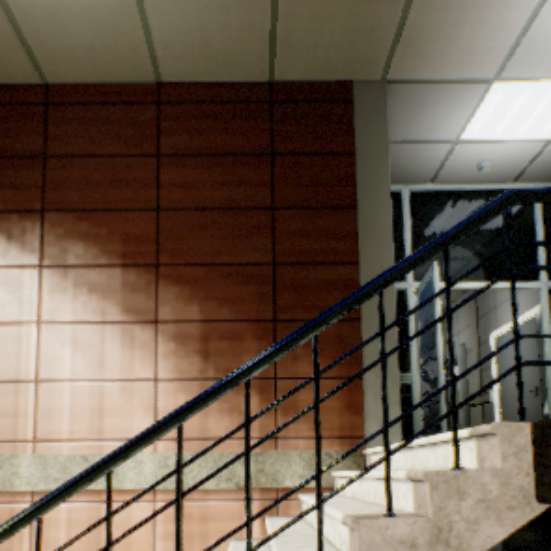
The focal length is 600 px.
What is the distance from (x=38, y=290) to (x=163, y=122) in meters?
1.86

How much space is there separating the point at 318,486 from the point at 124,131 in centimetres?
425

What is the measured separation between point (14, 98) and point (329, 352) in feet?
11.9

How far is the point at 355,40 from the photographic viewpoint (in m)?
5.35

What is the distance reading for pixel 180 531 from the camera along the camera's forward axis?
7.02 ft

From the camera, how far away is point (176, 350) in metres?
4.99

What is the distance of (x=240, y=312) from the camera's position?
512 cm

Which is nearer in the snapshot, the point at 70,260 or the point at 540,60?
the point at 70,260

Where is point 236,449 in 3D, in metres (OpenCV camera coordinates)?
(-0.33, 1.44, 4.74)

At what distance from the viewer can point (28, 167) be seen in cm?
548

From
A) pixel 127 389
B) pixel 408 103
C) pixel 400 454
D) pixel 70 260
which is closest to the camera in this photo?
pixel 400 454

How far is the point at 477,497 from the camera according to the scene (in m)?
2.14

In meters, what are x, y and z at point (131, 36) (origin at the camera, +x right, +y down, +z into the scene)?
(-1.16, -1.84, 5.21)

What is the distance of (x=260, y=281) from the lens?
5.22 meters

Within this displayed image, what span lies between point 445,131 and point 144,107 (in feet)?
10.1

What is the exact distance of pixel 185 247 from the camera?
5292mm

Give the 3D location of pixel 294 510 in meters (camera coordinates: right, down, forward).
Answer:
(0.15, 1.92, 4.60)

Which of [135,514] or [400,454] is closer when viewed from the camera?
[400,454]

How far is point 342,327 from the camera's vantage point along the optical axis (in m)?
5.11

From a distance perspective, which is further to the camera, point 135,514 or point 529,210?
point 529,210

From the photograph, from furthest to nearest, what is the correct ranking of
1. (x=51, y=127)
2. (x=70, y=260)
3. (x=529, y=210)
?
(x=529, y=210), (x=51, y=127), (x=70, y=260)

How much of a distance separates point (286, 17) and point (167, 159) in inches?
58.1

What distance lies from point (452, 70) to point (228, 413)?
3578 mm
